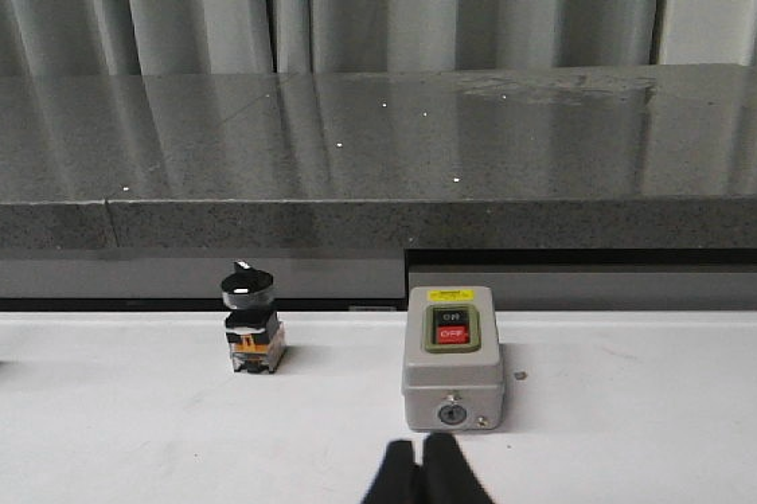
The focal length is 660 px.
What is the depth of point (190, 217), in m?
0.497
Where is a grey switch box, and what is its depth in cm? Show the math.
Location: (453, 363)
Edges: (404, 358), (500, 358)
Apparent span = 500 - 404 = 96 px
True span ≈ 5.6 cm
Distance = focal length * true span / apparent span = 660 * 5.6 / 96 = 38.5 cm
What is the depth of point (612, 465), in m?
0.369
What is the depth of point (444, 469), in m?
0.098
